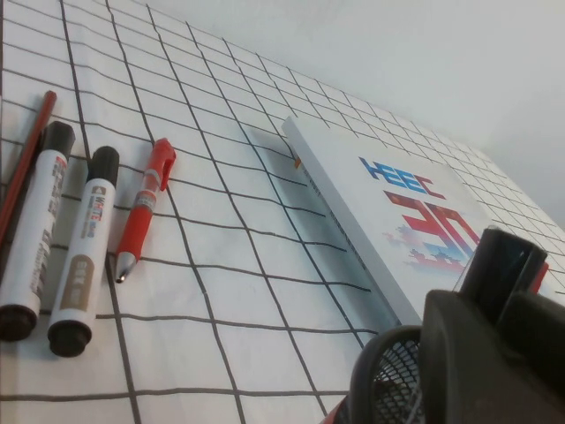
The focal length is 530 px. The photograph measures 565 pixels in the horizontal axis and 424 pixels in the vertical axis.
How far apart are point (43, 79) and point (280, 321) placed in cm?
22.6

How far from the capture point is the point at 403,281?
33.4cm

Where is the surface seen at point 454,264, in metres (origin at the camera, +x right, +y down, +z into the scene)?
(0.129, 0.033, 0.393)

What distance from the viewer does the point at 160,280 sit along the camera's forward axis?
0.265 meters

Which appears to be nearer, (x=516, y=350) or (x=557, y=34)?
(x=516, y=350)

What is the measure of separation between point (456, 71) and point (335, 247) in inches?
20.46

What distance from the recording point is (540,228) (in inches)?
29.06

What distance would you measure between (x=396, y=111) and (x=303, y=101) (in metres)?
0.237

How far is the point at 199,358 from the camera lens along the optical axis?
240 mm

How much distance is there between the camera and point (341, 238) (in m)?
0.400

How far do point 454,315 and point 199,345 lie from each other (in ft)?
0.544

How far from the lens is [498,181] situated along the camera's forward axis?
0.826 metres

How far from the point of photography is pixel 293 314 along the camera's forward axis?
29.9 centimetres

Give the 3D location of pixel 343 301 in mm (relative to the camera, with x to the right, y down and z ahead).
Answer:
(42, 51, 335)

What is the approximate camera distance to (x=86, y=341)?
0.204 meters

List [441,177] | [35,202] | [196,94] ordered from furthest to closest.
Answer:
[441,177] → [196,94] → [35,202]

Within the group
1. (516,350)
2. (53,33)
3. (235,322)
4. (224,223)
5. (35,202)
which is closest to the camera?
(516,350)

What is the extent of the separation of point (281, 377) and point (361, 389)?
11.9 centimetres

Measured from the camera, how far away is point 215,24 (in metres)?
0.631

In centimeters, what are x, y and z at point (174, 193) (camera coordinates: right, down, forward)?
(-6.4, -1.6, 33.2)

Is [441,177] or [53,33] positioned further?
[441,177]

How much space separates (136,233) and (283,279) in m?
0.095

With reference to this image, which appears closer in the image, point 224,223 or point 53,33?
point 224,223
